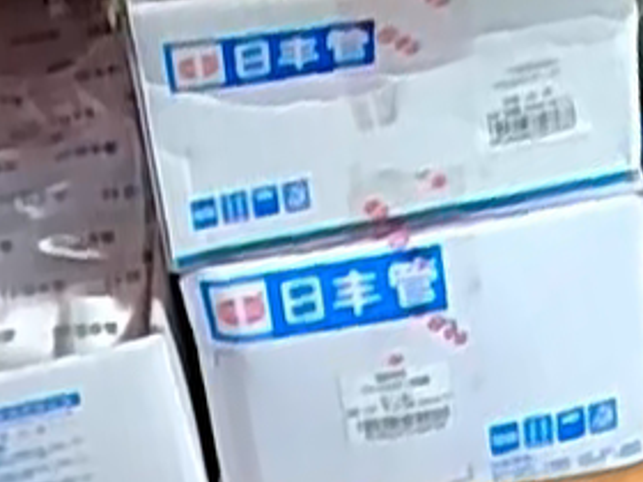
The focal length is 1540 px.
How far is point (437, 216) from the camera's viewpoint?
0.624 meters

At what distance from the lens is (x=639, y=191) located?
632mm

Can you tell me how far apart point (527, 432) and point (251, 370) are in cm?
12.4

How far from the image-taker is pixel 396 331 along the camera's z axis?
639mm

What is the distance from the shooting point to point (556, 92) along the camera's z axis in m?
0.607

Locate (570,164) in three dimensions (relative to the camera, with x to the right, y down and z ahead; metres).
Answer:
(0.102, -0.031, 0.625)

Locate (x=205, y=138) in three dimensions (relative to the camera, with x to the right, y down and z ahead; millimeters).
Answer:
(-44, -39, 585)

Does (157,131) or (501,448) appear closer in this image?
(157,131)

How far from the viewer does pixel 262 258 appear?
0.627 metres

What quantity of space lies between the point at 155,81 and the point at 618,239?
0.207 metres

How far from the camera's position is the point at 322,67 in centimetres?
57.5

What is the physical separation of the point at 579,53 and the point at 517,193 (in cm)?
6.5

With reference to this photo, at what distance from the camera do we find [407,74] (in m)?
0.584

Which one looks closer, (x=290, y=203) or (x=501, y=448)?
(x=290, y=203)

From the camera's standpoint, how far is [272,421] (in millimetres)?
666

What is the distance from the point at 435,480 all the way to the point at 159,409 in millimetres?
128

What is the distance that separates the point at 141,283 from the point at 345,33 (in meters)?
0.162

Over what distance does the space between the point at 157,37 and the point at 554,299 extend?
0.674 ft

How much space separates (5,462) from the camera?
2.107 ft

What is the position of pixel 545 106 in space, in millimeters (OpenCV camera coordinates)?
(89, -54, 610)
